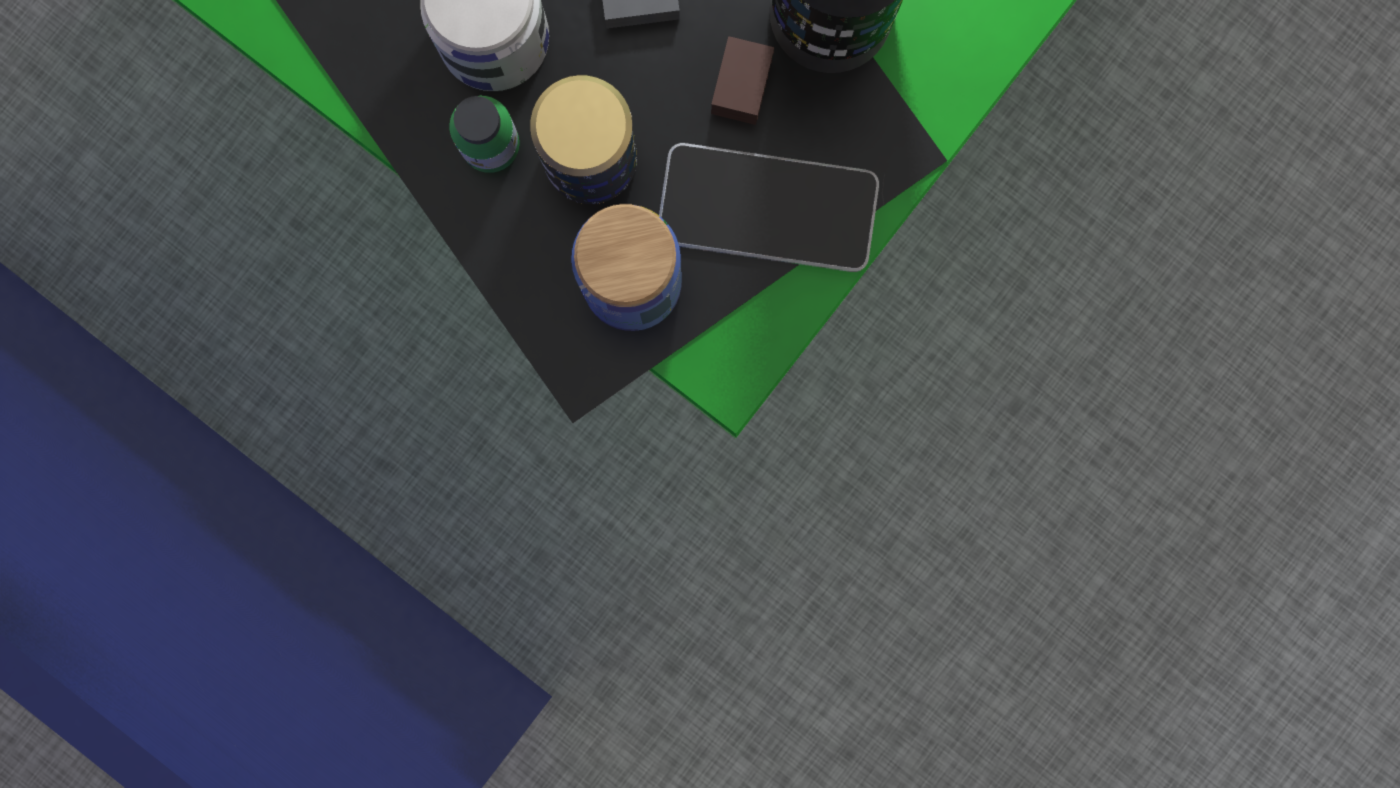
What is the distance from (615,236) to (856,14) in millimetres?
206

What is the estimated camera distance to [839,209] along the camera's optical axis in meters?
1.369

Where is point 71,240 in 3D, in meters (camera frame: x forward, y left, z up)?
(2.140, 0.691, 0.169)

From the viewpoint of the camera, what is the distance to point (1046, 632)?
2.118m

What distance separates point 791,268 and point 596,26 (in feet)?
0.727

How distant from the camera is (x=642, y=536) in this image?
212.2cm

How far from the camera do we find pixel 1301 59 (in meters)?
2.158

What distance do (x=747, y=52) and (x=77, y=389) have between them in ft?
2.427

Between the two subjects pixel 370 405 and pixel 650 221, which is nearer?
pixel 650 221

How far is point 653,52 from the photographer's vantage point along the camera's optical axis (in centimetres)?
138.4

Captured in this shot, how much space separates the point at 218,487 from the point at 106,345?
41.9 cm

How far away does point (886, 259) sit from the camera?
2142 millimetres

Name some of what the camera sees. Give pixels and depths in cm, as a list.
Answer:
- jar (628,266): 122.4 cm
- bottle (484,133): 129.3 cm

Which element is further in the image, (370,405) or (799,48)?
(370,405)

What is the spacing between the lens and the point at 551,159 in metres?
1.256

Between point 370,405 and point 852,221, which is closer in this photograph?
point 852,221

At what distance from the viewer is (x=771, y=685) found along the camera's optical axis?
6.933 ft

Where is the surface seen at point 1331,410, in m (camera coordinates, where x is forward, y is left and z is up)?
(2.134, -0.692, -0.018)
